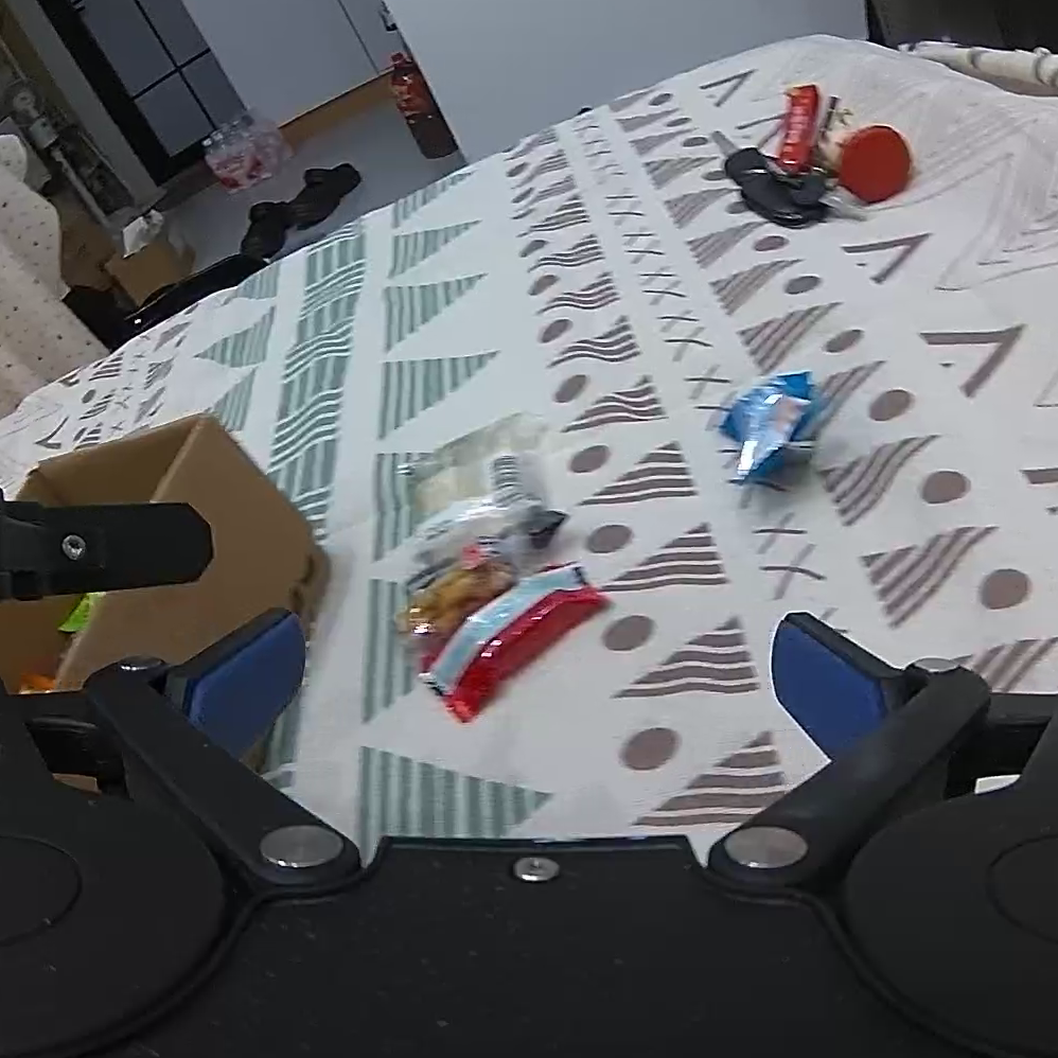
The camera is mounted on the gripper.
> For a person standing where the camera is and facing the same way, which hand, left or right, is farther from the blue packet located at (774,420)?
left
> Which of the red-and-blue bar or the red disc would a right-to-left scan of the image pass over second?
the red-and-blue bar
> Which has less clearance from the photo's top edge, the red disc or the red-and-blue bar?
the red disc
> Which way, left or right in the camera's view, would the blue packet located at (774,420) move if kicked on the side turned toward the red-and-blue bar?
right
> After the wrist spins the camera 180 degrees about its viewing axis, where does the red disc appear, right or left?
left
